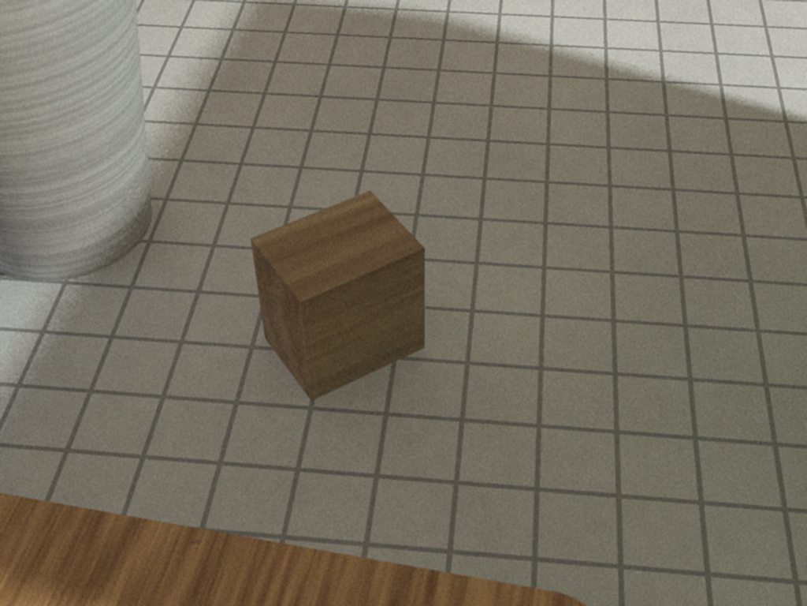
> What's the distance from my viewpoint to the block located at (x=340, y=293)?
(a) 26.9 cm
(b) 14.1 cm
(a)
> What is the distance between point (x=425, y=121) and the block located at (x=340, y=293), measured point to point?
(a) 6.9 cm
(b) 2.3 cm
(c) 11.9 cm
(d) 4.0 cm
(c)
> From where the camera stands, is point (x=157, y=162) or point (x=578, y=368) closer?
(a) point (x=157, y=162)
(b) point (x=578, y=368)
(b)
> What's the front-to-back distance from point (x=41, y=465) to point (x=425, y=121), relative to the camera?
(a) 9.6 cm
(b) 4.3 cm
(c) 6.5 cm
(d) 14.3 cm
(a)
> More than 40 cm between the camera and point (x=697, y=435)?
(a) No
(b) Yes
(a)
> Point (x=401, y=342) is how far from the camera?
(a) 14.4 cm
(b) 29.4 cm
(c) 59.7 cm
(b)
